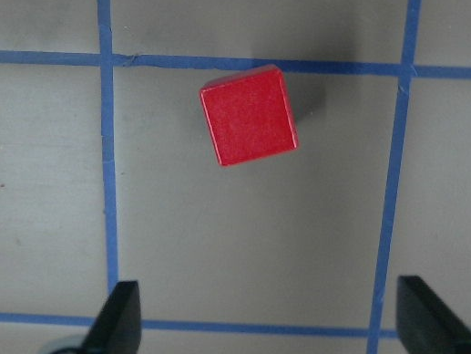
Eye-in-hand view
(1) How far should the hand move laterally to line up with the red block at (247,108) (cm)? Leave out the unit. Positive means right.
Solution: -0.4
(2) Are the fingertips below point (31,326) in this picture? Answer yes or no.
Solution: No.
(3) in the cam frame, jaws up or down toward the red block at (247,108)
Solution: up
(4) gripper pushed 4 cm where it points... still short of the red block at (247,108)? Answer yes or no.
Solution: Yes.
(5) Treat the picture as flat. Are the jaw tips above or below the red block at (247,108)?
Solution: Below.
